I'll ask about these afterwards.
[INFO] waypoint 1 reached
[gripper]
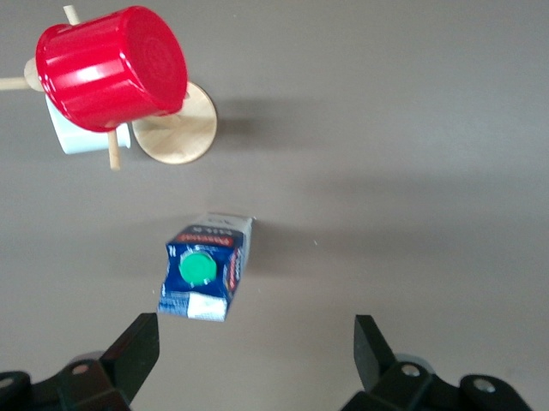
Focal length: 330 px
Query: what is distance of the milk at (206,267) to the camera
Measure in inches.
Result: 12.9
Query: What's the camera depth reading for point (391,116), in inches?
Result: 19.7
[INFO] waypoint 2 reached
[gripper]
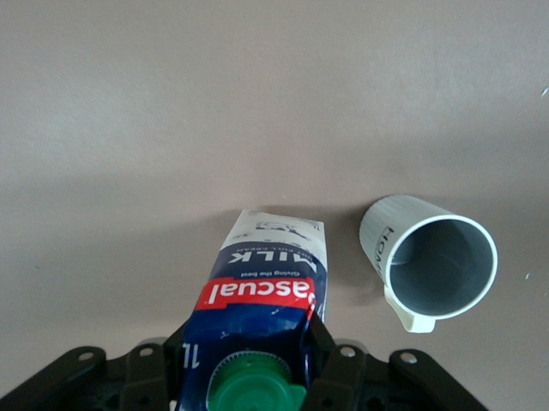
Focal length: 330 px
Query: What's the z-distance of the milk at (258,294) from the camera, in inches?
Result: 5.4
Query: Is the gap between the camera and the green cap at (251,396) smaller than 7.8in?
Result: yes
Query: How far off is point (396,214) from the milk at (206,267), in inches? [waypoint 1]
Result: 12.9
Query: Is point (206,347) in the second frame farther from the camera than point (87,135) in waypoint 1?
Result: no
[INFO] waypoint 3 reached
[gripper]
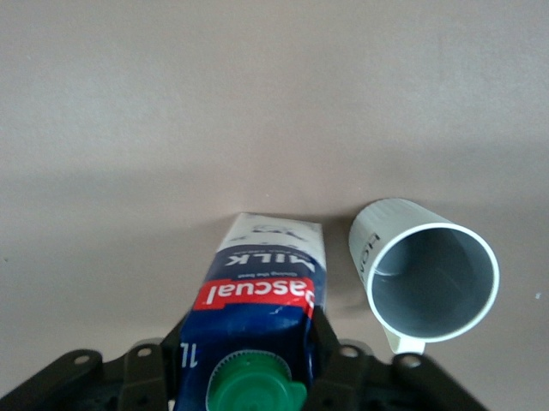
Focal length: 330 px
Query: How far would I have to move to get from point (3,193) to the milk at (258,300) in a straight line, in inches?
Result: 12.3
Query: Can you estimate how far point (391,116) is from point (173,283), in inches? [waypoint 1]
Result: 15.3
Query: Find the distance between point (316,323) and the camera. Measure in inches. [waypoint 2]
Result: 5.3
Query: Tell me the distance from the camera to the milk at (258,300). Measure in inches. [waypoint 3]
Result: 5.4
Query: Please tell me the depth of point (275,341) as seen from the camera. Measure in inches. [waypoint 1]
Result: 21.9
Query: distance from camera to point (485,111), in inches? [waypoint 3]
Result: 10.9
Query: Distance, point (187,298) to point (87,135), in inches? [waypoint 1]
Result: 7.8
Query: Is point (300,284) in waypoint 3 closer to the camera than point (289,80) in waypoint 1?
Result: yes
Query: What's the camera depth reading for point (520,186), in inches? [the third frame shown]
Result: 11.3
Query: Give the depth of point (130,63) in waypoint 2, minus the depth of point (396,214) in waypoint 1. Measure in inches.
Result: -8.7
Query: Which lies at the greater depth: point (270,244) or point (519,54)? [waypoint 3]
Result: point (519,54)
